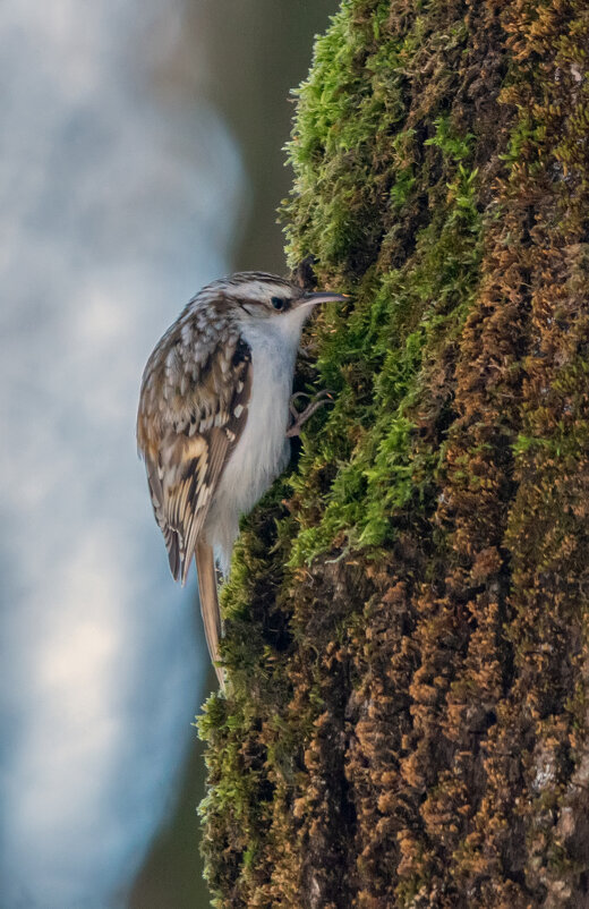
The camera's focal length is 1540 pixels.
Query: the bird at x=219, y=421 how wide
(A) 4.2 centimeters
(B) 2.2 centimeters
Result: A
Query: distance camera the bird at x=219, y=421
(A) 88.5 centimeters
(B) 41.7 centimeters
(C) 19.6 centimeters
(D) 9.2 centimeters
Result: B
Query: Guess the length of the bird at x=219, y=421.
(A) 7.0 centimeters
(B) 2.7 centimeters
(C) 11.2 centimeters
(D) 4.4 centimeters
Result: C
